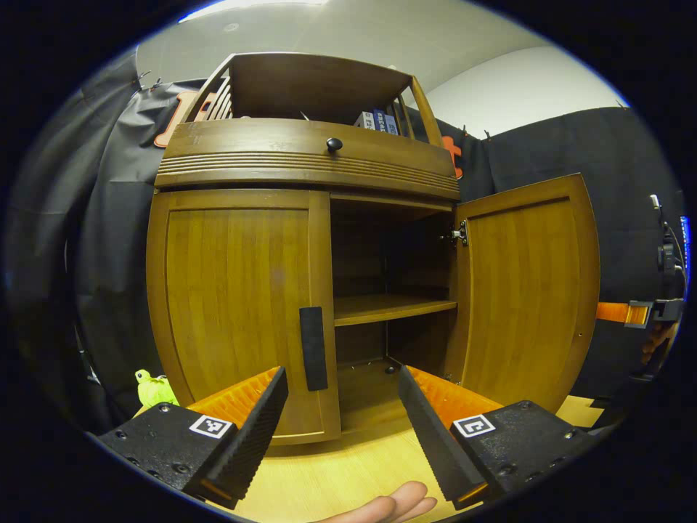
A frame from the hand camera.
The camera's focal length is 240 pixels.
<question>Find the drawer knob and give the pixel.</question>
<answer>(334, 144)</answer>
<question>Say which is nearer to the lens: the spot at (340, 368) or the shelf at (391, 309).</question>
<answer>shelf at (391, 309)</answer>
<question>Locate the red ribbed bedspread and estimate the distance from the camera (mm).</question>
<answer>can't see any red ribbed bedspread</answer>
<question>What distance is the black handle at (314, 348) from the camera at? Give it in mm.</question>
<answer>270</answer>
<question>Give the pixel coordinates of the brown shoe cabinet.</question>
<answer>(308, 156)</answer>
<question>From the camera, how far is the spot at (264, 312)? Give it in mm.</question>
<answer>286</answer>
